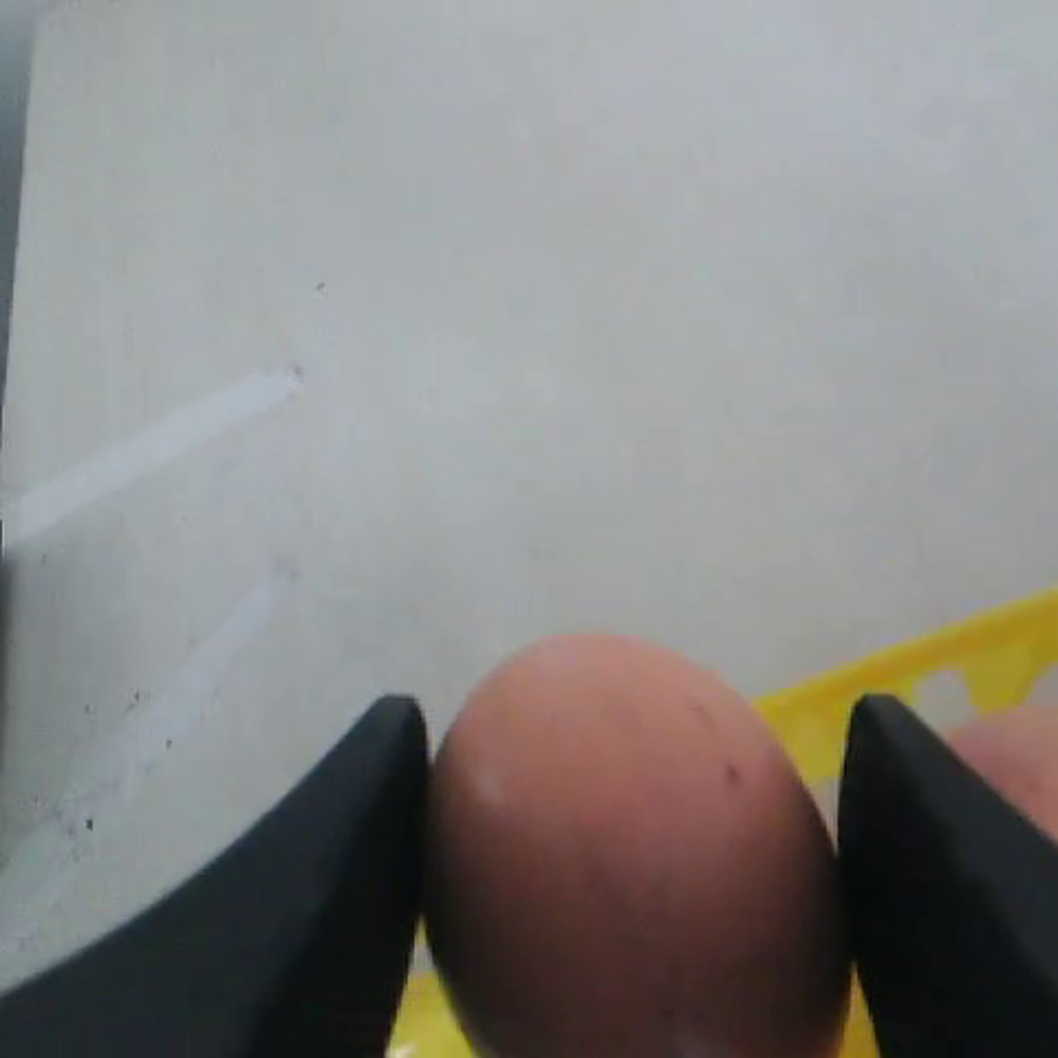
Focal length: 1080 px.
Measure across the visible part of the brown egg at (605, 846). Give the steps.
Real size ≈ 3.8 cm
Endpoints: (430, 846), (829, 846)
Size in pixels = 829 - 430 = 399 px
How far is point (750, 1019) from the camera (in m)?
0.093
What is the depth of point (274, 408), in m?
0.331
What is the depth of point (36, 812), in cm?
26.6
